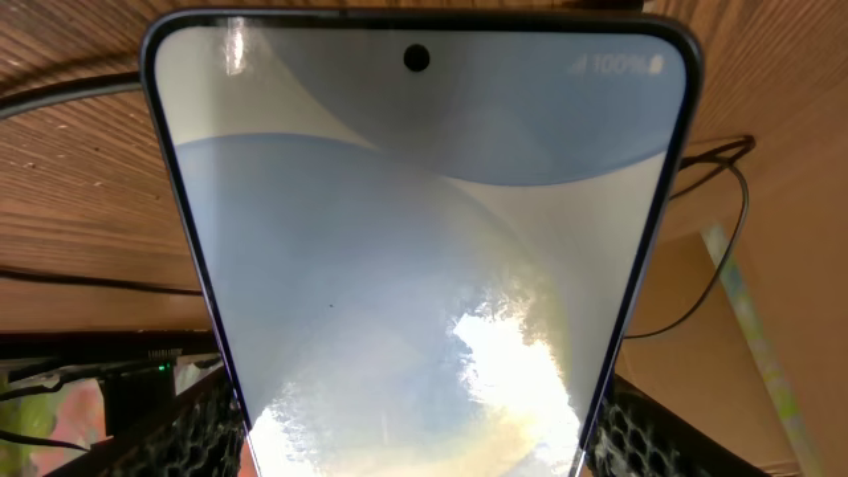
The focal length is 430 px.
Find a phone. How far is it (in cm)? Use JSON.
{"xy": [422, 157], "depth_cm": 6.5}
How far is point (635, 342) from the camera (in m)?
0.851
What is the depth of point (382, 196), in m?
0.068
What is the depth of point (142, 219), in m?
0.196
